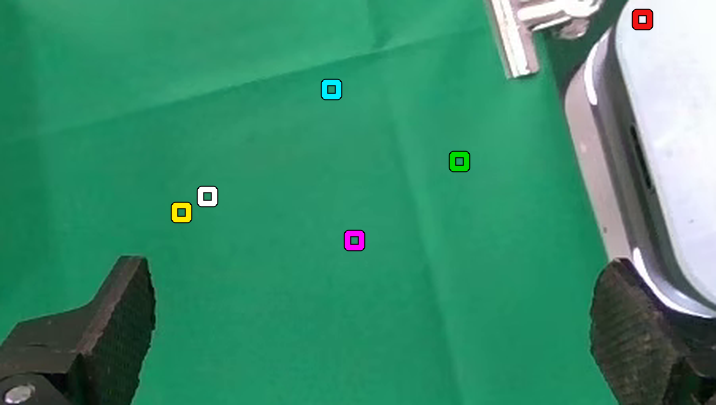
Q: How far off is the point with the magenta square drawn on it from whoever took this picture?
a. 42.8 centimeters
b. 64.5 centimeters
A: a
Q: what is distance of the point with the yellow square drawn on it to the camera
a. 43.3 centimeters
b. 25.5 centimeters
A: a
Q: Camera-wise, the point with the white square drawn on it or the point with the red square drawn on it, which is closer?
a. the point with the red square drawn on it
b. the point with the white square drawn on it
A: a
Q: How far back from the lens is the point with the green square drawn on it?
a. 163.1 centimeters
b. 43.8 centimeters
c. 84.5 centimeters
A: b
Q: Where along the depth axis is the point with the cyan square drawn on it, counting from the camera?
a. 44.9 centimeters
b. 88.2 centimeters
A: a
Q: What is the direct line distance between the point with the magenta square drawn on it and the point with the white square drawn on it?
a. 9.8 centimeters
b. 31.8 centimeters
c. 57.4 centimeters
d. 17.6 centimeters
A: a
